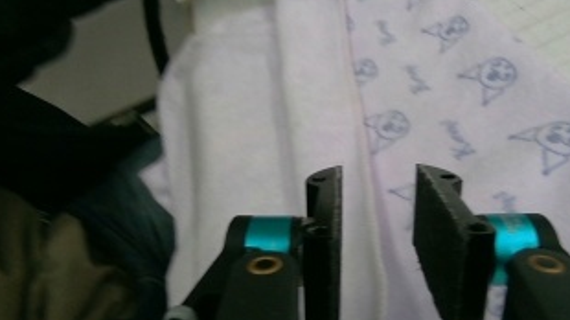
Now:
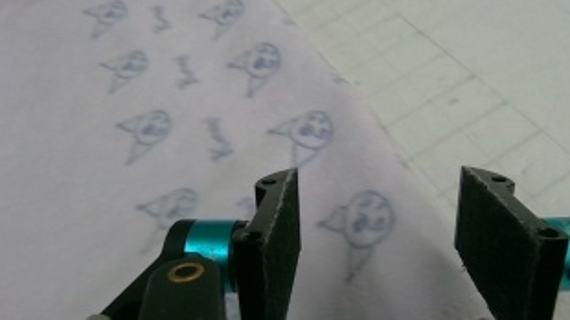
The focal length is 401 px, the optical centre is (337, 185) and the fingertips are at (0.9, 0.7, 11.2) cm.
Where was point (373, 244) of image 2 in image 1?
out of view
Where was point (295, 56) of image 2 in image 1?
[532, 70]
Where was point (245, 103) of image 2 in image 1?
[481, 110]
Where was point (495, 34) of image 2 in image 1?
out of view
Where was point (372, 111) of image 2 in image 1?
out of view
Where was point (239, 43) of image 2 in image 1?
[469, 56]
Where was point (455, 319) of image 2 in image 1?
out of view
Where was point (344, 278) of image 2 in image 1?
out of view
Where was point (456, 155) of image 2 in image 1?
out of view
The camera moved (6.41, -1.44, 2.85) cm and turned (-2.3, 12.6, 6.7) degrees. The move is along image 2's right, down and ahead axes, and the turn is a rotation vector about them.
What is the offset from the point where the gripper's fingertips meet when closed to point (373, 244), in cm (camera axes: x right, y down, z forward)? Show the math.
Same point in image 1: out of view, so can't triangulate
Estimated depth ≈ 13.7 cm
Right of the camera = (x - centre x) * depth / focal length = (373 - 337) * 13.7 / 401 = 1.2 cm
Down from the camera = (y - centre y) * depth / focal length = (244 - 185) * 13.7 / 401 = 2.0 cm
Offset = (right, down, depth) - fingertips = (1.2, 2.0, 13.7) - (0.9, 0.7, 11.2) = (0.3, 1.3, 2.5) cm
Between the fingers? no
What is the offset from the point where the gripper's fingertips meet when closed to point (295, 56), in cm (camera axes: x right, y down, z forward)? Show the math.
Same point in image 1: (532, 70)
Lens distortion: small
With the camera's turn undone = (532, 70) rotated by (2.3, -12.6, -6.7) degrees = (420, 46)
Disparity in x = 420 - 295 = 125 px
Pixels from centre = 420 - 337 = 83 px
Depth = (focal length * move right - pixels from centre * move ahead) / disparity = (401 * 6.41 - 83 * 2.85) / 125 = (2570.41 - 236.55) / 125 = 2333.86 / 125 = 18.7 cm
Right of the camera = (x - centre x) * depth / focal length = (295 - 337) * 18.7 / 401 = -2.0 cm
Down from the camera = (y - centre y) * depth / focal length = (56 - 185) * 18.7 / 401 = -6.0 cm
Offset = (right, down, depth) - fingertips = (-2.0, -6.0, 18.7) - (0.9, 0.7, 11.2) = (-2.9, -6.7, 7.5) cm
Between the fingers? no
